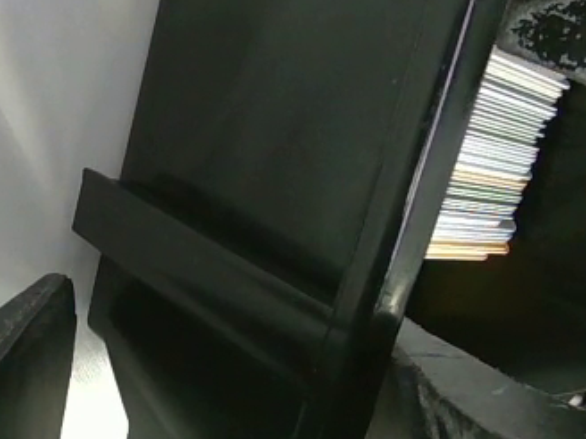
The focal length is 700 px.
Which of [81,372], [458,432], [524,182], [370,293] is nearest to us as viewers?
[458,432]

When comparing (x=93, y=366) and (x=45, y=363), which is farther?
(x=93, y=366)

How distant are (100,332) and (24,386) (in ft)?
0.150

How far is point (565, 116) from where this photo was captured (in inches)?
7.63

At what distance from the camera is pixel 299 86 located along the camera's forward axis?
0.107m

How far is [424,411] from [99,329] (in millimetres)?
86

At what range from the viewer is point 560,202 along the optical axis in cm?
19.6

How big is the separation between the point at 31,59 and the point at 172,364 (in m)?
0.063

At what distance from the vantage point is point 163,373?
0.418 feet

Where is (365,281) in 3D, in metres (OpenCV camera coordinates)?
(0.009, 0.008, 0.096)

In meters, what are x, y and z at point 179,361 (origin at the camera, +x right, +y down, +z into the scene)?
(-0.020, 0.025, 0.124)

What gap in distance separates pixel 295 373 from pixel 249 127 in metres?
0.040

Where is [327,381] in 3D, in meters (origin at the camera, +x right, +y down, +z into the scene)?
(0.004, 0.022, 0.098)

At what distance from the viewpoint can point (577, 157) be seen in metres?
0.193

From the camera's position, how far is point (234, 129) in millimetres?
117

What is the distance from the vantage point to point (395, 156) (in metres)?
0.094

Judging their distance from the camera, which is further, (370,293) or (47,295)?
(47,295)

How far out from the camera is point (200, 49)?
0.413 ft

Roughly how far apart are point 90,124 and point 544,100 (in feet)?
0.383

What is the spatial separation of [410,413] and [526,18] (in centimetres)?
6.7

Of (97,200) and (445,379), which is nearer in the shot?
(445,379)

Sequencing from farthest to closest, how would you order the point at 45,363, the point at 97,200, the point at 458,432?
the point at 97,200
the point at 45,363
the point at 458,432

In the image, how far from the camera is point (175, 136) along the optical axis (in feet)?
0.424
